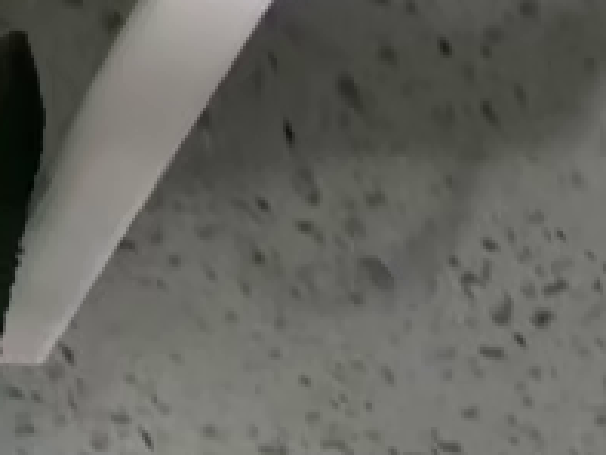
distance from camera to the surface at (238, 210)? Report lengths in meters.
About 0.16 meters.
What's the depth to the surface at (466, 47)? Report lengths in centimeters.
Somewhere near 14 centimeters.
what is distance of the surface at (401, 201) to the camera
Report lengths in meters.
Approximately 0.16 meters.
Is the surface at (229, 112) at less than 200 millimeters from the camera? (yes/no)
Yes.
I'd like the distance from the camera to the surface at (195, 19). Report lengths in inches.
Around 5 inches.
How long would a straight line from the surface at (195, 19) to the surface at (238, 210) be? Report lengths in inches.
About 2 inches.
